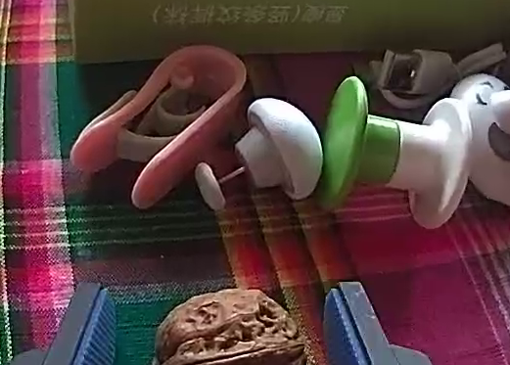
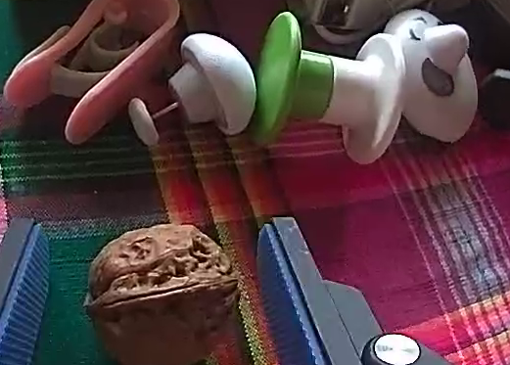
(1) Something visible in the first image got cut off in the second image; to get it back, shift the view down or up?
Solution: up
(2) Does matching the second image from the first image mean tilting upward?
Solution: no
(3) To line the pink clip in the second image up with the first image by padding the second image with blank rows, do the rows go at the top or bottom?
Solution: top
